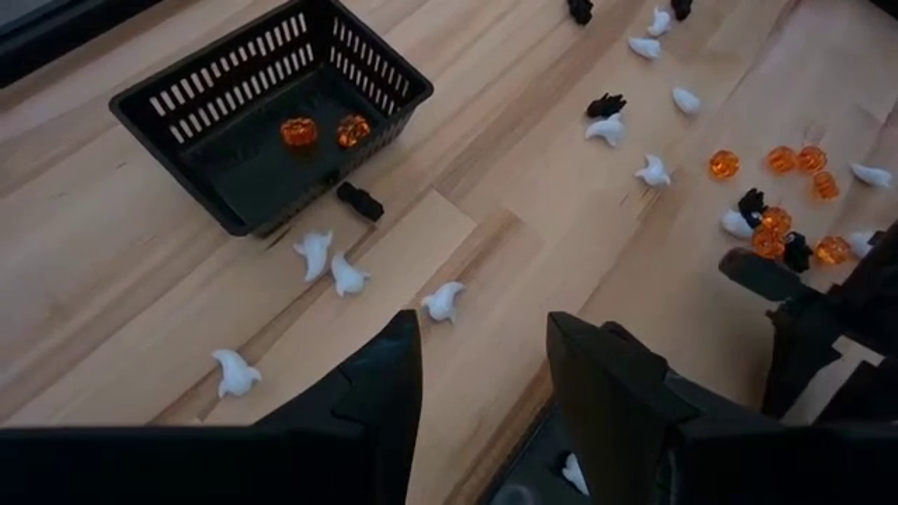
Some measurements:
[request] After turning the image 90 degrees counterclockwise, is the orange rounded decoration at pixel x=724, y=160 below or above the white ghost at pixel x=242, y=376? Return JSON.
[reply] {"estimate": "above"}
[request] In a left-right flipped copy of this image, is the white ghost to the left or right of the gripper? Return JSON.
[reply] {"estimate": "right"}
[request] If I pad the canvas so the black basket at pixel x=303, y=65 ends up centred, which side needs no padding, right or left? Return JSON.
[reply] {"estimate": "right"}
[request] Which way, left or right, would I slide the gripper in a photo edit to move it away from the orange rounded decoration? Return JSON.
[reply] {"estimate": "left"}
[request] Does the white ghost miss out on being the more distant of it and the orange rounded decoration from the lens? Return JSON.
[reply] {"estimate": "yes"}
